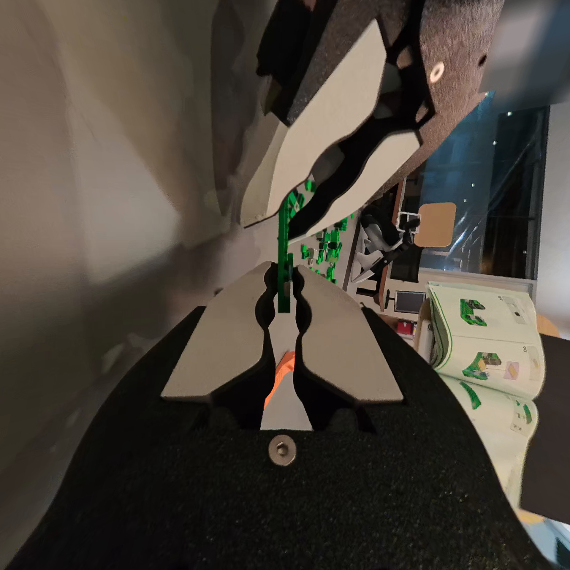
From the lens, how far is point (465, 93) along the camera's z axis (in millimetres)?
109

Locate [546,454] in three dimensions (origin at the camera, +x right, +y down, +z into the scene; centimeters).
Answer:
(42.3, 27.3, 38.6)

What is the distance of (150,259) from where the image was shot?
0.107 m

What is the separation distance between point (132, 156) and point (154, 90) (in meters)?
0.029

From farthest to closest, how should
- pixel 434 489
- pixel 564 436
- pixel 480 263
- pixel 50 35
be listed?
1. pixel 480 263
2. pixel 564 436
3. pixel 50 35
4. pixel 434 489

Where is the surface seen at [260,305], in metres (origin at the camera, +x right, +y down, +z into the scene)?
(-0.010, 0.008, 0.095)

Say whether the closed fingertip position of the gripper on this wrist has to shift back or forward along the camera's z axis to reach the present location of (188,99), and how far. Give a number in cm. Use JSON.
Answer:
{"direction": "back", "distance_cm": 3.2}

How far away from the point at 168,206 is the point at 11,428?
0.094 metres

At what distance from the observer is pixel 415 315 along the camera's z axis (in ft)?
10.594

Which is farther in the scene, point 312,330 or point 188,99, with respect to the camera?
point 188,99

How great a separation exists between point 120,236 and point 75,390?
60 mm

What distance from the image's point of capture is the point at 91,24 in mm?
76

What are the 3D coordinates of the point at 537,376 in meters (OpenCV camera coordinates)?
(0.415, 0.150, 0.393)

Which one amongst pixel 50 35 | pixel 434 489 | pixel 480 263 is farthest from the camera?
pixel 480 263

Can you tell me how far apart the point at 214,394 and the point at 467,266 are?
4.485 meters

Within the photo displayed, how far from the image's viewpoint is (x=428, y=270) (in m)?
3.603

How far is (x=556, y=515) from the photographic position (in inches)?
14.54

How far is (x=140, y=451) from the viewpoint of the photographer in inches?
2.06

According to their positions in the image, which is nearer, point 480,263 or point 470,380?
point 470,380

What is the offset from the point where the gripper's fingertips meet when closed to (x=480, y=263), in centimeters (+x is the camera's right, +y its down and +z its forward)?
(288.0, -30.3, 338.0)

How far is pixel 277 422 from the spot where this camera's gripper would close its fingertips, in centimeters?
21.9

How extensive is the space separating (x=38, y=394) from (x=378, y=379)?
11.0cm

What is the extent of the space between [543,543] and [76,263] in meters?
4.453

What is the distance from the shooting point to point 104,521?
0.132 feet

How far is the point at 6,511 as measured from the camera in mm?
77

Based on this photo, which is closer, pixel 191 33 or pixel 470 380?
pixel 191 33

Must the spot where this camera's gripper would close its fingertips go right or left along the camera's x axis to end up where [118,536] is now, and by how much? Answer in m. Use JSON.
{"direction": "left", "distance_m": 0.027}
